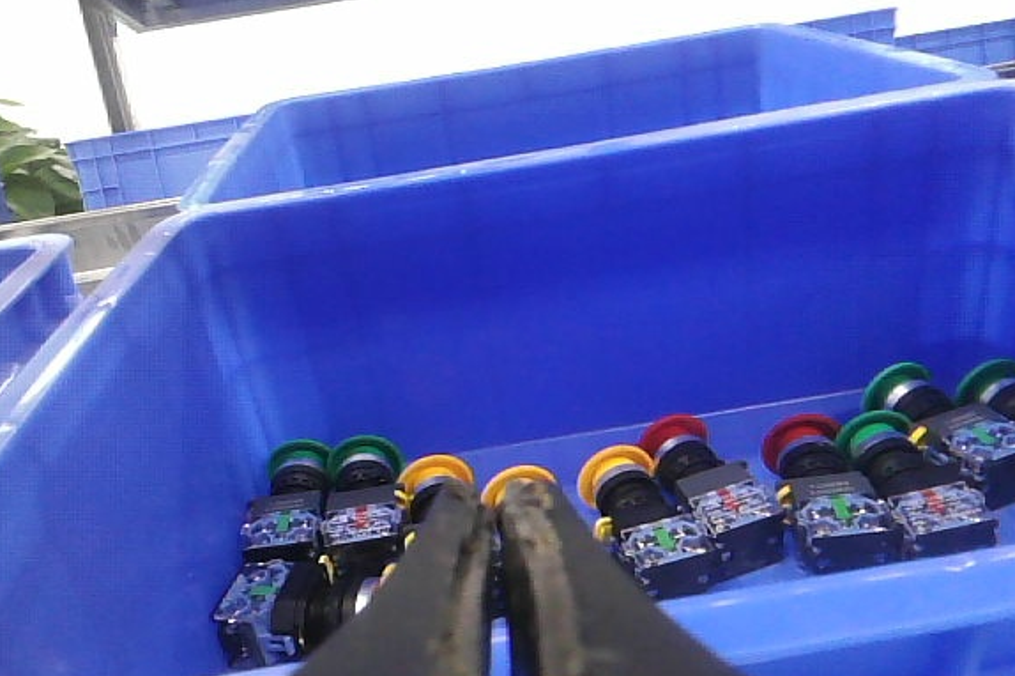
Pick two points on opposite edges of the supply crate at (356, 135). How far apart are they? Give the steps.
Actual size ≈ 42.0 cm
Edge pixels: (216, 158), (895, 49)
Size in pixels = √((895 − 216)² + (158 − 49)²) = 688 px
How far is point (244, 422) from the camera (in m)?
0.432
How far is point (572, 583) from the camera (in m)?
0.084
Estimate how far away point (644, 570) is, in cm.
35.2
